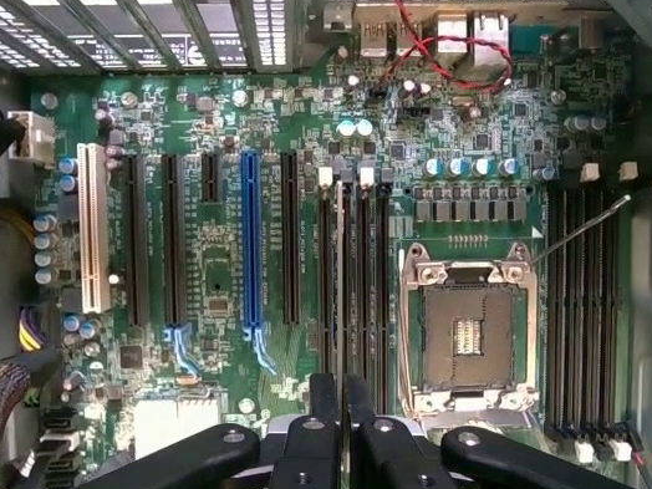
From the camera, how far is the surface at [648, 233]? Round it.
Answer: about 27 cm
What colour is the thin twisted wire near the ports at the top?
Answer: Red and black
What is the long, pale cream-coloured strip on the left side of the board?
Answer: An expansion card slot
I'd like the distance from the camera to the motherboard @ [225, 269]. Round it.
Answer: about 26 cm
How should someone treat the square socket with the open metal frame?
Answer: Avoid touching the delicate contacts inside it, and move its metal lever gently.
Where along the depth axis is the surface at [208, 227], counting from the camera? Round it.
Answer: about 26 cm
